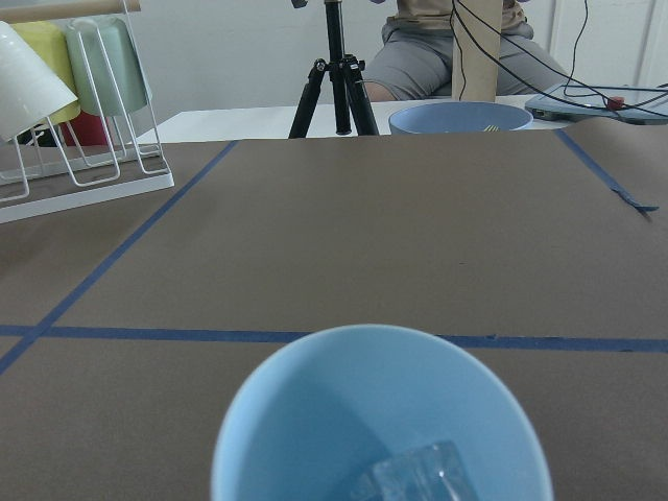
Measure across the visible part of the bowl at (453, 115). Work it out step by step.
Physical span ≈ 19.6 cm
Opposite edges: (389, 119), (530, 113)
Apparent span = √((530 − 389)² + (119 − 113)²) = 141 px
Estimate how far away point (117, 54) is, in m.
0.47
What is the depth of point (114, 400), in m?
0.24
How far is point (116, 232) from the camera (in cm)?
41.6
